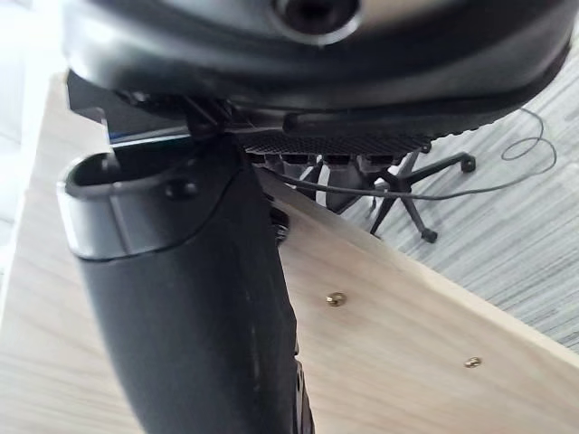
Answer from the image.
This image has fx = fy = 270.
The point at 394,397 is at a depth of 174mm.
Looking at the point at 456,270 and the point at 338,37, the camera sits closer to the point at 338,37.
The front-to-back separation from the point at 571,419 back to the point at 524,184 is 619mm.
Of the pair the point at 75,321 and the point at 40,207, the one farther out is the point at 75,321.
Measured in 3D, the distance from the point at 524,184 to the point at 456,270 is 333mm.
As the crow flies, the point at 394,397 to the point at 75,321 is 183mm.
